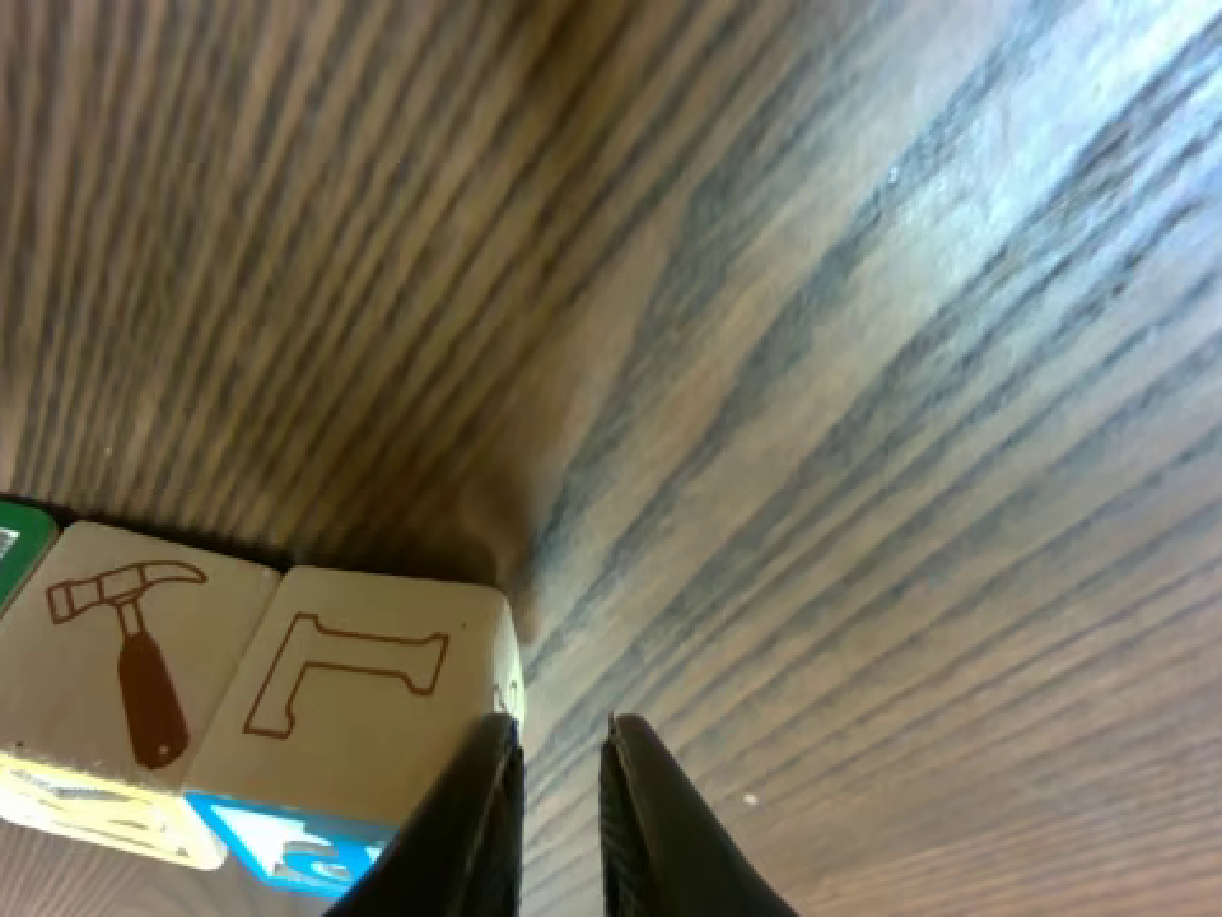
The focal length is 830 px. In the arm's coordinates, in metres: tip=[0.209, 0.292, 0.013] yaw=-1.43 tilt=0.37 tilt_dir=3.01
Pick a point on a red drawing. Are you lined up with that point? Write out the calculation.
Red drawing: pixel (159, 729)
Going straight down, the gripper lands at: (574, 590)
Error right in the picture ≈ -0.046 m
Error up in the picture ≈ 0.002 m
Picture right, in the arm's axes = (cos(yaw), sin(yaw)) = (cos(-1.43), sin(-1.43)) = (0.140, -0.990)
Picture up, in the arm's axes = (-sin(yaw), cos(yaw)) = (0.990, 0.140)
Move = error right × picture right + error up × picture up = -0.046 × (0.140, -0.990) + 0.002 × (0.990, 0.140) = (-0.004, 0.046) m
Target = tip + move = (0.209, 0.292) + (-0.004, 0.046) = (0.205, 0.338) m
Distance to move = √((-0.004)² + 0.046²) = 0.046 m
Lined up (within 0.02 m)? 0.046 ≥ 0.02, so no
